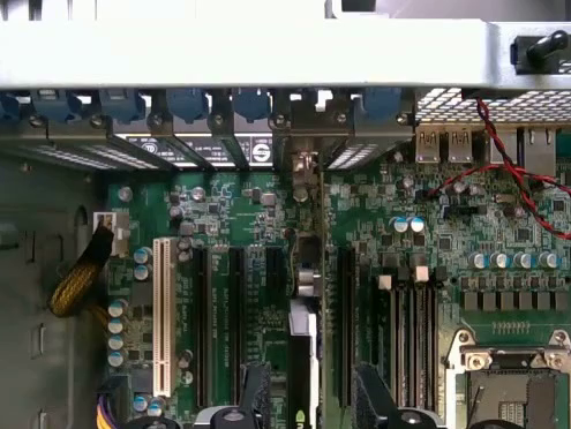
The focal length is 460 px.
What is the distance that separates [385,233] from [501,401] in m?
0.117

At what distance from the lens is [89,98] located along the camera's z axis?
14.9 cm

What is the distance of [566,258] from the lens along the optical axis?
26.5 centimetres

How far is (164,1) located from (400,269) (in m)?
0.214

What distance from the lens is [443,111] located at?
204 mm

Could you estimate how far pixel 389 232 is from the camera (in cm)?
26.3

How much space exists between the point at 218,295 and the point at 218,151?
0.092 m

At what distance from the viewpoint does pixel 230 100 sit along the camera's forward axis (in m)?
0.150

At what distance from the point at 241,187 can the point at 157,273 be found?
67mm

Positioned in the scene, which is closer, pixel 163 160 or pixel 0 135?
pixel 0 135

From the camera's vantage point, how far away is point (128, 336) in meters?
0.257

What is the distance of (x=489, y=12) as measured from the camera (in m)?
0.279

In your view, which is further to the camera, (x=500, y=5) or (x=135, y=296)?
(x=500, y=5)

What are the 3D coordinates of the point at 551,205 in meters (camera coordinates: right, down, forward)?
(0.155, -0.005, 0.265)

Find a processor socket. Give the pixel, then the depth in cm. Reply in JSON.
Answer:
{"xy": [508, 389], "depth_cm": 26.1}

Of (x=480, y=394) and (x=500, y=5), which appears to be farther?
(x=500, y=5)

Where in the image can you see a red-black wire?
[531,197]

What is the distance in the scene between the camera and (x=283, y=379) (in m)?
0.260

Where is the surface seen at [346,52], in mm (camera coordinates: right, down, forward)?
(15, -39, 110)

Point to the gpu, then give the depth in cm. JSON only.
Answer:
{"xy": [300, 382], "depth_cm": 18.8}
